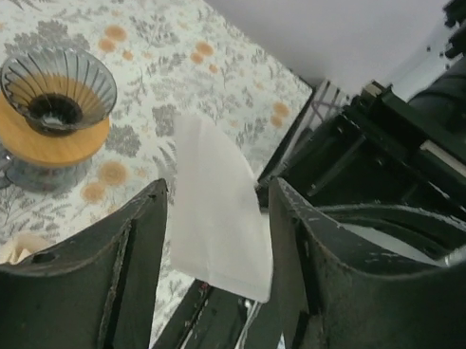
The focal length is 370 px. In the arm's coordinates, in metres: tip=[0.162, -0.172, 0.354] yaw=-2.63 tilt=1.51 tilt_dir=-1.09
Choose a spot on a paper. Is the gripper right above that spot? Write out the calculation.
Paper: at (220, 230)
Going straight down, the gripper lands at: (87, 327)
Error right in the picture: about 0.034 m
Error up in the picture: about 0.013 m
Picture right, in the arm's axes = (cos(yaw), sin(yaw)) = (cos(-2.63), sin(-2.63)) = (-0.872, -0.490)
Picture up, in the arm's axes = (-sin(yaw), cos(yaw)) = (0.490, -0.872)
Move = error right * picture right + error up * picture up = 0.034 * (-0.872, -0.490) + 0.013 * (0.490, -0.872) = (-0.023, -0.028) m
New position = tip + move = (0.162, -0.172) + (-0.023, -0.028) = (0.139, -0.200) m
Length of the move = sqrt((-0.023)^2 + (-0.028)^2) = 0.036 m
Lined up (within 0.02 m)? 0.036 >= 0.02, so no
